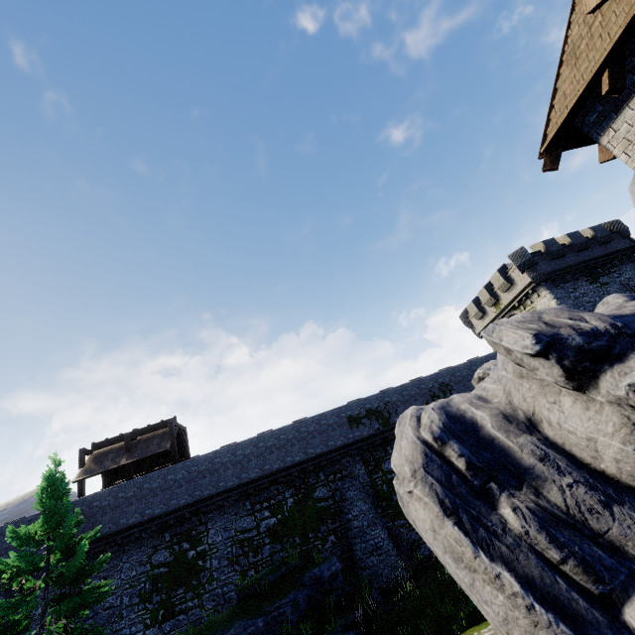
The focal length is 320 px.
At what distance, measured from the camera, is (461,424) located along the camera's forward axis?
416 cm

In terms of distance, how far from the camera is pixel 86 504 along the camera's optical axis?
1966 cm

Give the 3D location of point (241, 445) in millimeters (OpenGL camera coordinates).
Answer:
(-5147, -8713, -21531)

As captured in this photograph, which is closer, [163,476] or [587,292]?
[163,476]

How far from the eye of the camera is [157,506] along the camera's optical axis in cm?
1969

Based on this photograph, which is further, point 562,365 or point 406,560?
point 406,560

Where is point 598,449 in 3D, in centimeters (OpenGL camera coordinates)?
(266, -125, -300)

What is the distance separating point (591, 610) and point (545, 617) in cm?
36

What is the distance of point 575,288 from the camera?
2550 centimetres

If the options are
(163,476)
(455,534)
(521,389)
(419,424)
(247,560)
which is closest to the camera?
(455,534)

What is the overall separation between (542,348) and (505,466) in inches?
55.8

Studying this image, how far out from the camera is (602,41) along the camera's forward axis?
19.7ft

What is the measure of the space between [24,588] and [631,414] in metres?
20.2

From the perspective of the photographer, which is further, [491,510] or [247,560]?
[247,560]

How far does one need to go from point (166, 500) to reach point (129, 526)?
229 cm

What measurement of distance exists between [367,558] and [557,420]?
1898cm

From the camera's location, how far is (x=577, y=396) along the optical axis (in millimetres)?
3283

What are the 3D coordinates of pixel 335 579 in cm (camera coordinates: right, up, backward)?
(92, -1315, -1591)

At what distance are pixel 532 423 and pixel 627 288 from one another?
103ft

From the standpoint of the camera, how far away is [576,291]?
83.2ft

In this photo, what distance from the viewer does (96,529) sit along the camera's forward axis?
14.0m

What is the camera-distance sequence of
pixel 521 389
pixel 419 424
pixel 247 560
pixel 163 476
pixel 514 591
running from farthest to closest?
pixel 163 476 > pixel 247 560 > pixel 419 424 > pixel 521 389 > pixel 514 591

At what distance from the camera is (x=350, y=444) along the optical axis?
2175cm
